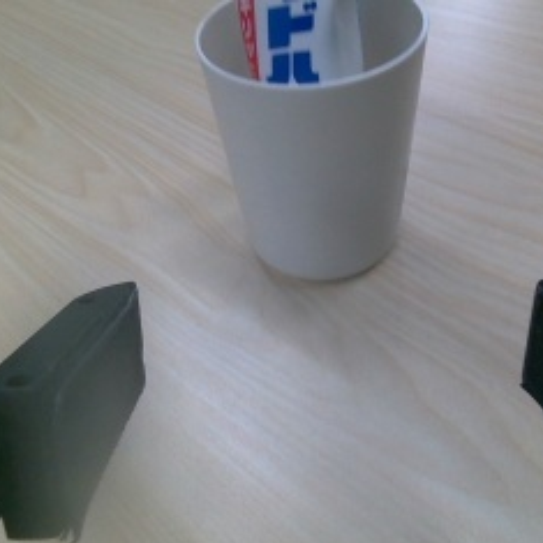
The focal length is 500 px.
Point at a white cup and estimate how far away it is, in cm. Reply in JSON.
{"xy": [317, 137], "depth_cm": 15.4}
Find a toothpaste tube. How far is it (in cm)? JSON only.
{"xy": [303, 42], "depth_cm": 14.8}
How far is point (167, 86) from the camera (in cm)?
33.4
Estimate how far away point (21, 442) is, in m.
0.065
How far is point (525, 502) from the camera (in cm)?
15.7
